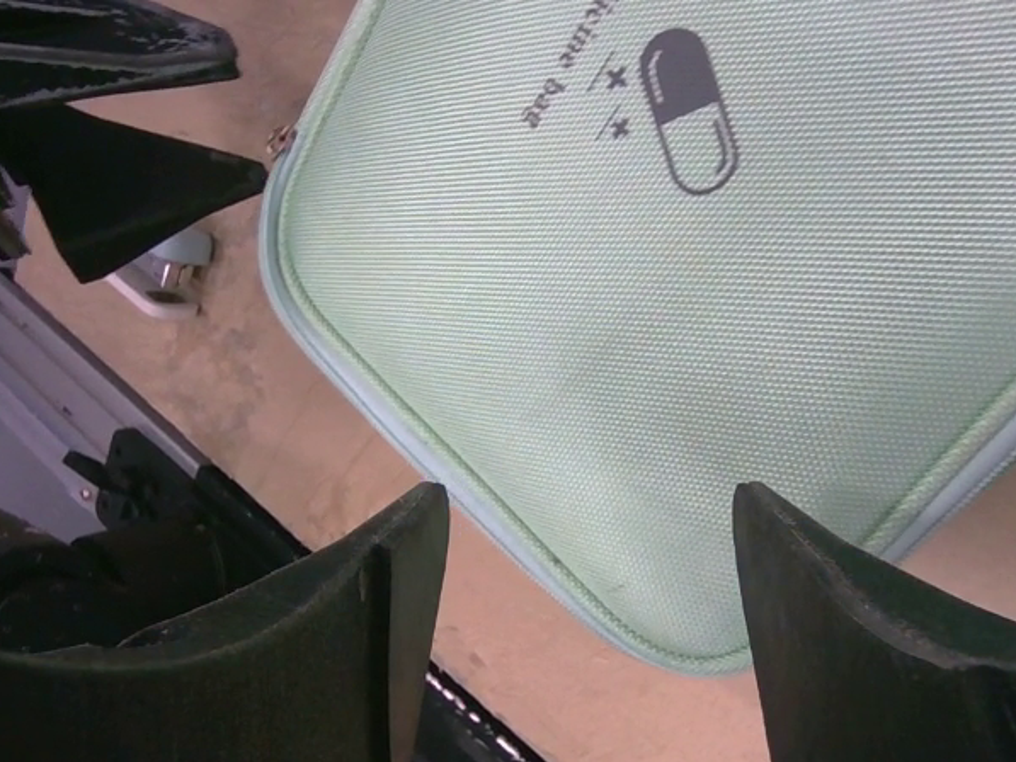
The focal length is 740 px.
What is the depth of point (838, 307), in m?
0.167
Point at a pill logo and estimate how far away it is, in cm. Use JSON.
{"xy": [676, 68], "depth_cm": 17.7}
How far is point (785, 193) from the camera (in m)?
0.169
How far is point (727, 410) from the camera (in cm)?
18.3
